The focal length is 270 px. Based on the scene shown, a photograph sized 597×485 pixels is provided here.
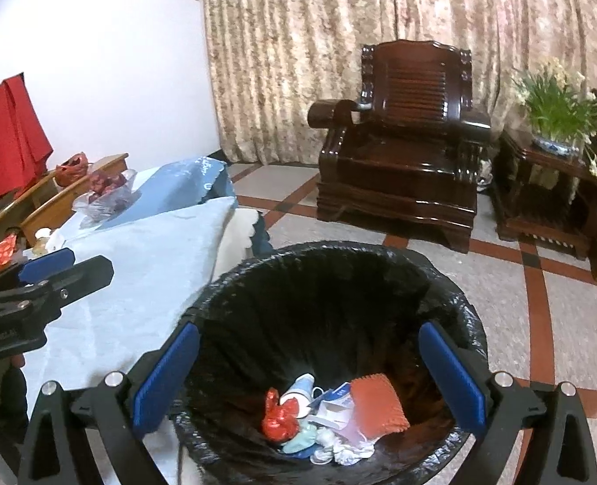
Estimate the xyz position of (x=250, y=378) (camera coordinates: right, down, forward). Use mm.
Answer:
(-72, 200, 356)

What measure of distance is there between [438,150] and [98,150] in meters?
2.198

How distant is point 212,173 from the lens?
1044 millimetres

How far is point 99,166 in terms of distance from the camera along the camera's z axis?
1279mm

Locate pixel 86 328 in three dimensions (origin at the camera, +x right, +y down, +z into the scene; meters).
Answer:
(-0.352, 0.138, 0.325)

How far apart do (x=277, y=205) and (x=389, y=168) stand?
0.780 m

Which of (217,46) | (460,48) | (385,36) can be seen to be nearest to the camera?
(460,48)

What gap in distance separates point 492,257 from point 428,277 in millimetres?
1003

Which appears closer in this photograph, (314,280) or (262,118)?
(314,280)

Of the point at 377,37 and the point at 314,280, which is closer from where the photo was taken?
the point at 314,280

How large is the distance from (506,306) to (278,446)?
920 millimetres

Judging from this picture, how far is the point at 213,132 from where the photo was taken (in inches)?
95.13

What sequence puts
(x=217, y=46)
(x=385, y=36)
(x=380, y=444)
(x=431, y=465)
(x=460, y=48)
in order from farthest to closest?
1. (x=217, y=46)
2. (x=385, y=36)
3. (x=460, y=48)
4. (x=380, y=444)
5. (x=431, y=465)

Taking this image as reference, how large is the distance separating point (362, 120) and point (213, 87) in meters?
1.594

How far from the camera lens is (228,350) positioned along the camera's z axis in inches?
12.98

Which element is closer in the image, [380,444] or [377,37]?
[380,444]

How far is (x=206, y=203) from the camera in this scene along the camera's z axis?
0.547 meters

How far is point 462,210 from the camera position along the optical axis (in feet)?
3.193

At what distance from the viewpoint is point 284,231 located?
4.596ft

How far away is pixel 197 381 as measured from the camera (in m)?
0.250

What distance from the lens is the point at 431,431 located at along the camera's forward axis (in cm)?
20.4

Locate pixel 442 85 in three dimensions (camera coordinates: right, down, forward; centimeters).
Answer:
(82.5, -92.4, 120.5)

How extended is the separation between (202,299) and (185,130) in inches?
89.72
